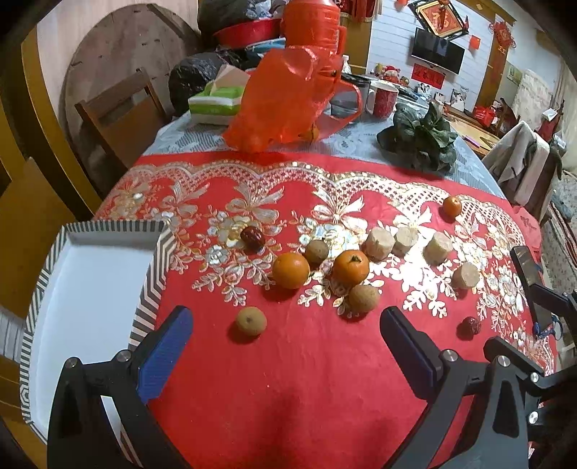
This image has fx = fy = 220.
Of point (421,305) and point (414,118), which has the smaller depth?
point (421,305)

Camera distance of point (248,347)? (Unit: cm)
17.8

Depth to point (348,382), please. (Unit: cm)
15.8

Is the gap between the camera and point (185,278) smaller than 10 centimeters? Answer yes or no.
no

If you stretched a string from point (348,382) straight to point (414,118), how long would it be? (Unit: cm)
42.4

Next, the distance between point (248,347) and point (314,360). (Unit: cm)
5.9

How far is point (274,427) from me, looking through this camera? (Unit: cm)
13.6

